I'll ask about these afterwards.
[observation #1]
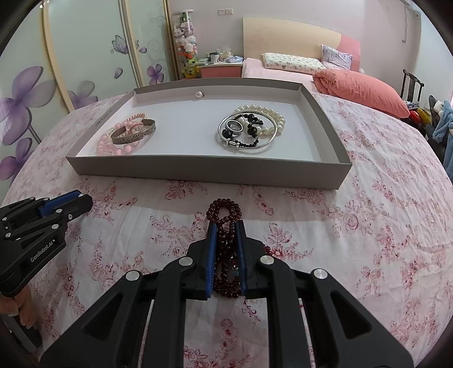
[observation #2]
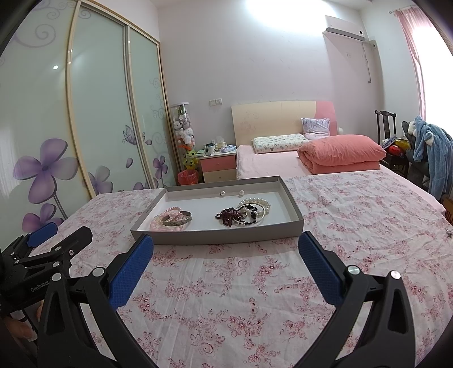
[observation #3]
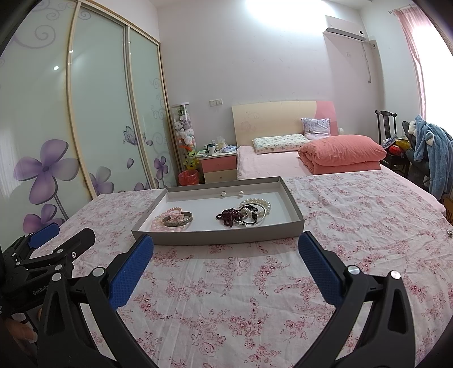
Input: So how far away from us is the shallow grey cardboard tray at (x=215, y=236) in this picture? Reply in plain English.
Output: 28.0 cm, roughly.
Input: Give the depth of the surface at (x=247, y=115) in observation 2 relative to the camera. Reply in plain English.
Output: The depth is 212.1 cm.
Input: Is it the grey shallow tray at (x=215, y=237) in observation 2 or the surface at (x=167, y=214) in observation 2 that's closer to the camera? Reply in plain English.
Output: Closer: the grey shallow tray at (x=215, y=237) in observation 2
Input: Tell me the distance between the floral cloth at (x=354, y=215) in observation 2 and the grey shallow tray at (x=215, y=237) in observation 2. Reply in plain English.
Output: Straight line: 28.1 cm.
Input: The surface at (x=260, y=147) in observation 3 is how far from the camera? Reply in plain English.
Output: It's roughly 185.6 cm from the lens.
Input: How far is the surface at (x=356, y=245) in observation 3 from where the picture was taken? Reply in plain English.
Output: Estimated at 21.7 cm.
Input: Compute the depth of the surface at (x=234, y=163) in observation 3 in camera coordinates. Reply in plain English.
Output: Somewhere near 208.1 cm.
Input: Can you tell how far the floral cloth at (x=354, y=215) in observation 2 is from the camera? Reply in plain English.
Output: Close to 28.3 cm.
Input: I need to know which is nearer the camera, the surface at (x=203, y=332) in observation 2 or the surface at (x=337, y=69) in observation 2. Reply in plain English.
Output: The closer one is the surface at (x=203, y=332) in observation 2.
